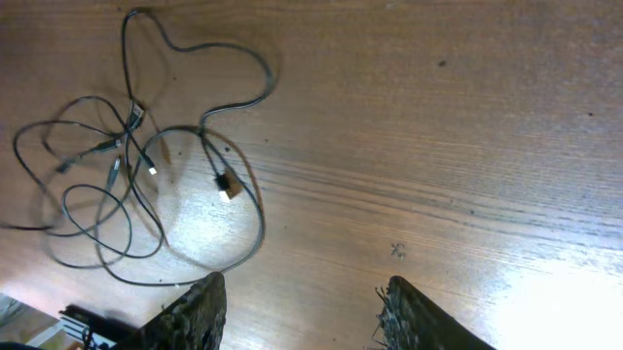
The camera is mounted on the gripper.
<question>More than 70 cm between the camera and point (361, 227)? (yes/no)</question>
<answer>no</answer>
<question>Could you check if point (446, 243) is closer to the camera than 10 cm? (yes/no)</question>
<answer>no</answer>
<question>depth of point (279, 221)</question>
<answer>I'd say 34.2 cm.</answer>
